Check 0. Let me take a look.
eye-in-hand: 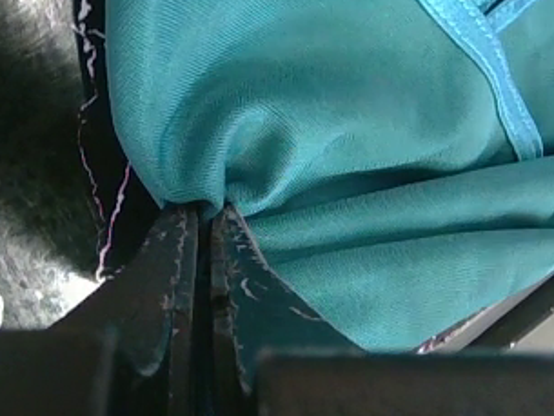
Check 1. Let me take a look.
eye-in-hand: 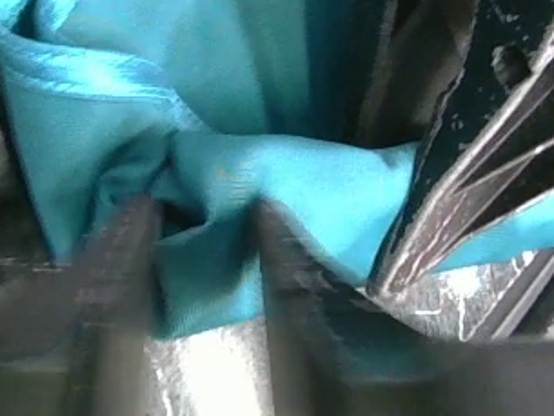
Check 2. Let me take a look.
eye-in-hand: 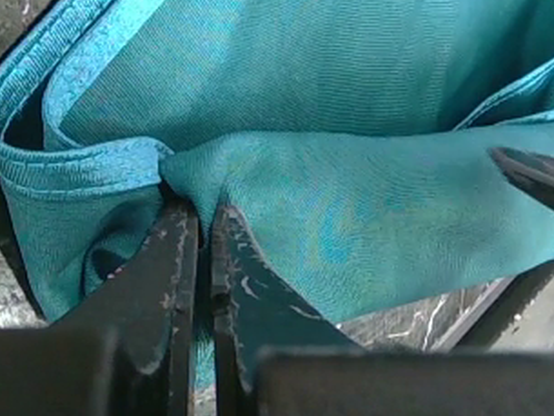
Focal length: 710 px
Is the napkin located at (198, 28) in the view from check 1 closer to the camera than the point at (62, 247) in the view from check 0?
No.
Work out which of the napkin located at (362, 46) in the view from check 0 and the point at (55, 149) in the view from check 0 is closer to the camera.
The point at (55, 149) in the view from check 0.
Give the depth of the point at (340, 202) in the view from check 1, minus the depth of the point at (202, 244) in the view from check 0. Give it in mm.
32 mm.
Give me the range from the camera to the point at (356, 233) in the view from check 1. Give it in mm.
174 mm.
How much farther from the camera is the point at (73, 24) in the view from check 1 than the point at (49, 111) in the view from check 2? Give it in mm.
22 mm.
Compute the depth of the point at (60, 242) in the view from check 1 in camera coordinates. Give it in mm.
149 mm.
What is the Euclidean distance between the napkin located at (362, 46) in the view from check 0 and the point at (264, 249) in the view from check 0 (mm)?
59 mm.
